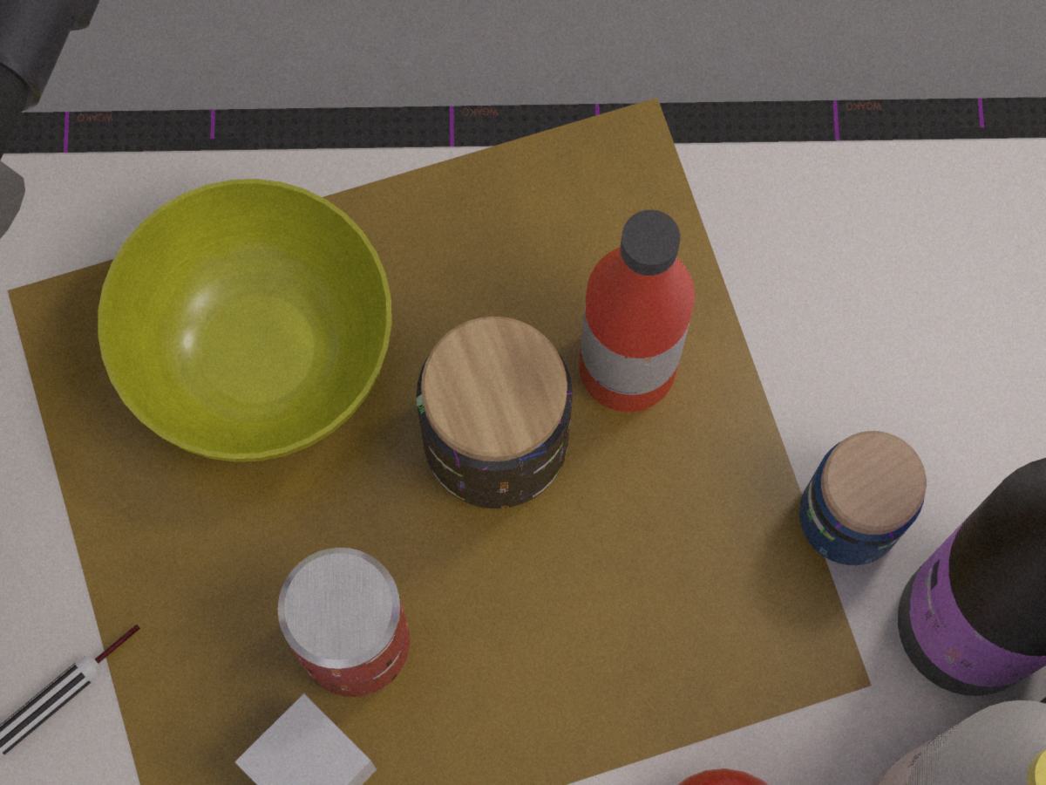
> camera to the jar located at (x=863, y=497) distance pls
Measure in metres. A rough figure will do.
Around 1.19 metres.
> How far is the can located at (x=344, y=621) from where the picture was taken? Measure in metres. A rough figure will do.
Around 1.14 metres.
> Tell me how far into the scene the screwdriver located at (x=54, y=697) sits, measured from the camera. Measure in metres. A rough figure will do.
Around 1.24 metres.
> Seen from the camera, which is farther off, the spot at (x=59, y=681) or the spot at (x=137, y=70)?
The spot at (x=137, y=70).
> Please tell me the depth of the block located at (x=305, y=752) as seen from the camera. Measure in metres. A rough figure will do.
Around 1.19 metres.
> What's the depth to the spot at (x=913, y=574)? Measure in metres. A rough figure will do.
Around 1.26 metres.
